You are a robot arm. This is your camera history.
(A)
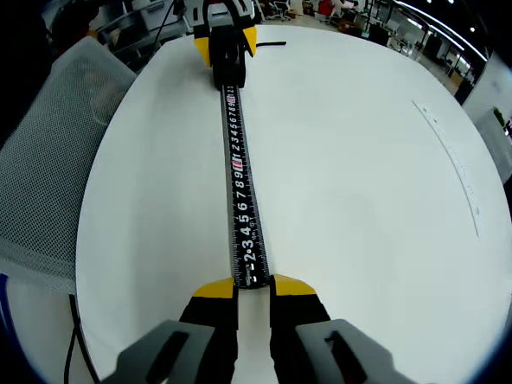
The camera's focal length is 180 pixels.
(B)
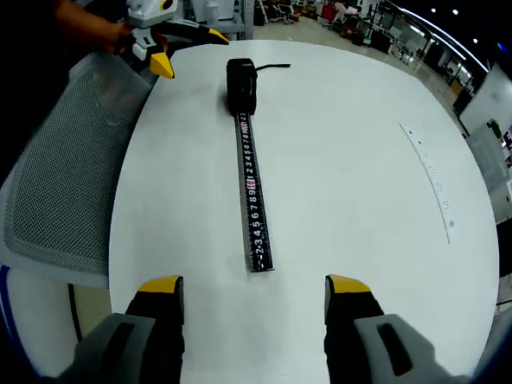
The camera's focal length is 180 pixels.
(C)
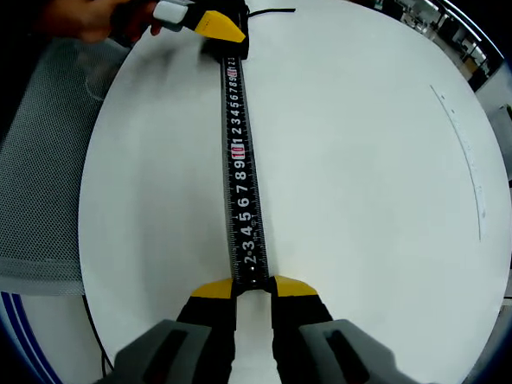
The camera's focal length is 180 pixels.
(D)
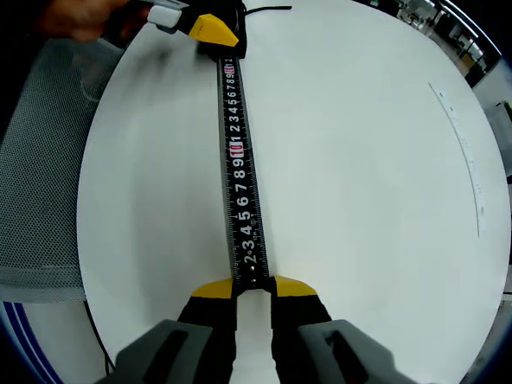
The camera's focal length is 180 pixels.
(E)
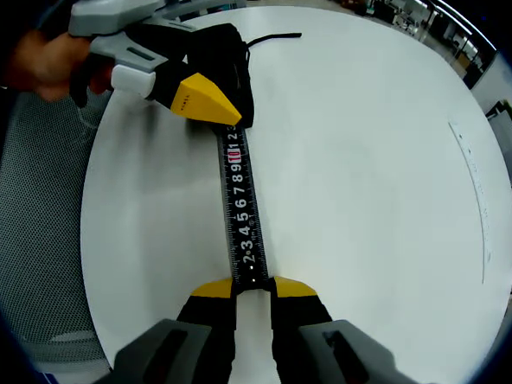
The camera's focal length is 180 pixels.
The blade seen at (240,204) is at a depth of 4.9 inches.
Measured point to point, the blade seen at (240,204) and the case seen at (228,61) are 4.0 inches apart.
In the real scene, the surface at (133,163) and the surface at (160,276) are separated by 4.6 inches, point to point.
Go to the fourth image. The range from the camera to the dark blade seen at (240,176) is 5.0 inches.
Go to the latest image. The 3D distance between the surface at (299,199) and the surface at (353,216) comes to 1.9 inches.
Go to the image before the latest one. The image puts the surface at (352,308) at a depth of 4.5 inches.
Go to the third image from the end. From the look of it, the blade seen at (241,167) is 5.1 inches from the camera.
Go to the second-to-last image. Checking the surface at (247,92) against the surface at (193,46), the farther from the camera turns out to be the surface at (193,46).
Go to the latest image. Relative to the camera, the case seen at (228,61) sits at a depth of 4.1 inches.
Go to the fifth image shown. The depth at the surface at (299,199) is 5.5 inches.
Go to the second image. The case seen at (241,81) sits 9.2 inches from the camera.
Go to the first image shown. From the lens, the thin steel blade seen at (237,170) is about 6.1 inches away.
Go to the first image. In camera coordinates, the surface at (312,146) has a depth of 7.0 inches.
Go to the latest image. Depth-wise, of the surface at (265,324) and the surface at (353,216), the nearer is the surface at (265,324).
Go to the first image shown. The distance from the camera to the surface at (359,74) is 10.4 inches.
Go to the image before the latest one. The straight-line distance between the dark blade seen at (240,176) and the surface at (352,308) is 5.6 inches.
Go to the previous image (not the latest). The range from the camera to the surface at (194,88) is 6.5 inches.
